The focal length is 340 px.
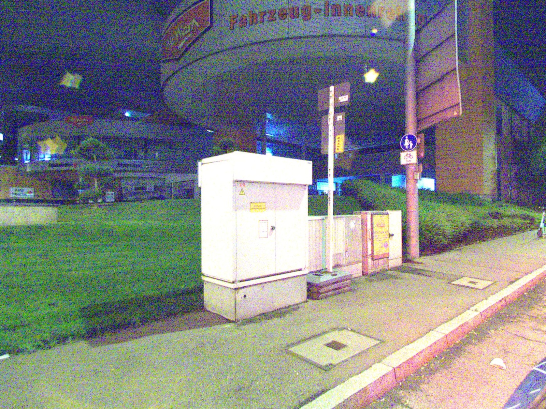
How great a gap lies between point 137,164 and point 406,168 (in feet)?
121

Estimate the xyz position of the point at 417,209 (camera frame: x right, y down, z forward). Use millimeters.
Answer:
(4123, 125, 9665)

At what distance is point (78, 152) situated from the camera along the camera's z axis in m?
12.1

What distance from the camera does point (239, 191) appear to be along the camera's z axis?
3951mm

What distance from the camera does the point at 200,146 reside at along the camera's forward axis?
5409 centimetres

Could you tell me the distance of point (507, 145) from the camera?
114 ft

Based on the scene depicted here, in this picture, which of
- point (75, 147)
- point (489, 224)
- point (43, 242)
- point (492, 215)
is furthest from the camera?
point (492, 215)

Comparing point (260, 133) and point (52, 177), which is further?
point (52, 177)

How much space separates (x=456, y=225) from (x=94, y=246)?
9.79m

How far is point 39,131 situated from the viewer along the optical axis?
48877 millimetres

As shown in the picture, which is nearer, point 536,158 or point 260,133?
point 536,158

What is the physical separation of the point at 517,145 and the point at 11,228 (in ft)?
140

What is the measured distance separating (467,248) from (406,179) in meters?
60.9

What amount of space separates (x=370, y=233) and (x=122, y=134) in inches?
1912

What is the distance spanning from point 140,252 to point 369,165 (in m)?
43.9

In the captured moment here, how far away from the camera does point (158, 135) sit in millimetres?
49890

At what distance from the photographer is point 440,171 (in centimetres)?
2598

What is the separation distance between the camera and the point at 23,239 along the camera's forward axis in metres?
5.56

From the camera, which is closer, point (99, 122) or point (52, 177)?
point (99, 122)

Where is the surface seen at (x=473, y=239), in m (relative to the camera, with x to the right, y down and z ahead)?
(6.91, 1.16, 11.73)

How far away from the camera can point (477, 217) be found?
1384 centimetres

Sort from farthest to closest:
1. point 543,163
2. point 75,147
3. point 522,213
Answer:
1. point 543,163
2. point 522,213
3. point 75,147

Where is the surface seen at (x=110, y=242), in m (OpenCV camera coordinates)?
(-3.00, 0.67, 6.24)
